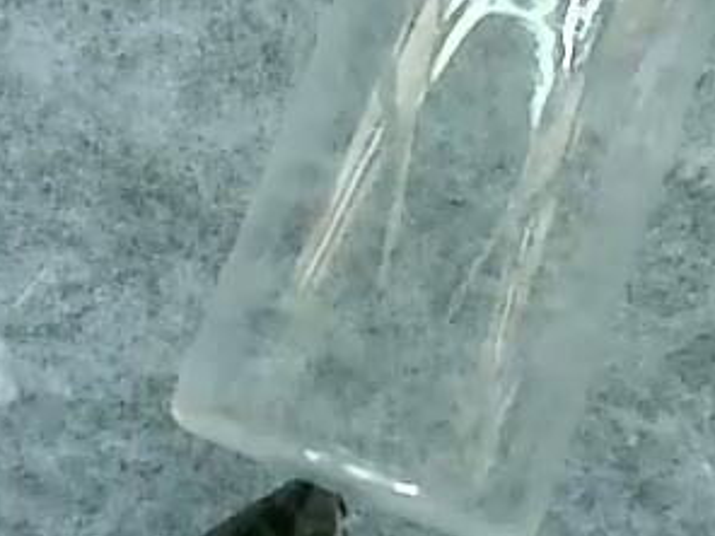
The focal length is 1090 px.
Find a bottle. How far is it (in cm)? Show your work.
Pixel: (496, 124)
Edge pixels: (316, 39), (666, 179)
Apparent size = √((666 - 316)² + (179 - 39)²) = 377 px
Physical size ≈ 5.0 cm
Depth = focal length · physical size / apparent size = 1090 · 5.0 / 377 = 14.5 cm
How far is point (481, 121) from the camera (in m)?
0.14
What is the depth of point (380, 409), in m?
0.14
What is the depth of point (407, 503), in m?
0.14
